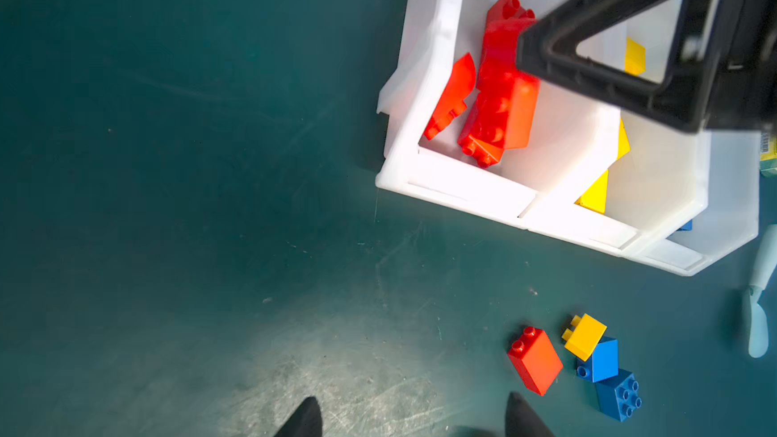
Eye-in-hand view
Which side of the image is free of the small red lego @ (532, 354), right or left?
a: right
b: left
=> b
Which border of the image, left or right, is farther from the blue brick @ (618, 396)?
a: left
b: right
=> a
Would you disagree or agree with calling it a mistake to say the blue brick @ (618, 396) is right of the gripper from the camera's view?
a: disagree
b: agree
=> a
